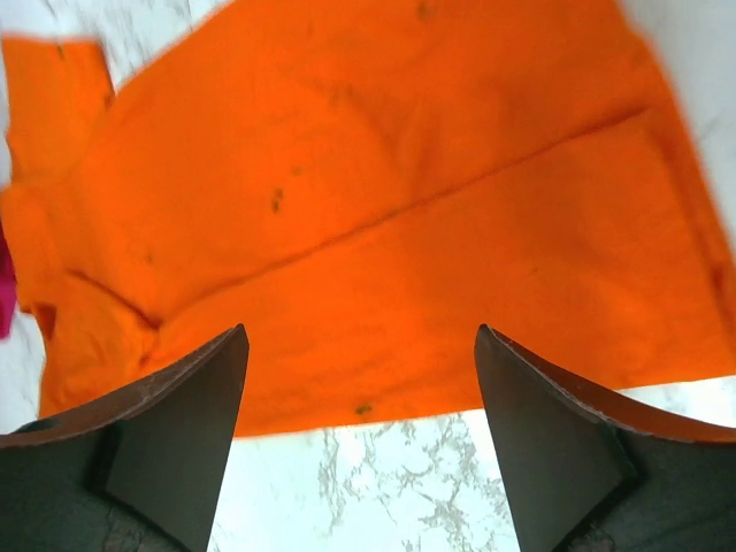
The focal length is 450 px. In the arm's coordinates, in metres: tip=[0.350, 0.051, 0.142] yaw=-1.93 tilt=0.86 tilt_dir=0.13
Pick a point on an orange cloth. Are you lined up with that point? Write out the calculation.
Orange cloth: at (361, 181)
Where the gripper would land if lowered straight down: (468, 286)
Error right in the image ≈ -0.069 m
Error up in the image ≈ 0.063 m
Image right, in the arm's axes = (cos(yaw), sin(yaw)) = (cos(-1.93), sin(-1.93)) = (-0.352, -0.936)
Image up, in the arm's axes = (-sin(yaw), cos(yaw)) = (0.936, -0.352)
Move = error right × image right + error up × image up = -0.069 × (-0.352, -0.936) + 0.063 × (0.936, -0.352) = (0.083, 0.042) m
New position = tip + move = (0.350, 0.051) + (0.083, 0.042) = (0.433, 0.093) m
Distance to move = √(0.083² + 0.042²) = 0.093 m
Lined up (within 0.02 m)? 0.093 ≥ 0.02, so no
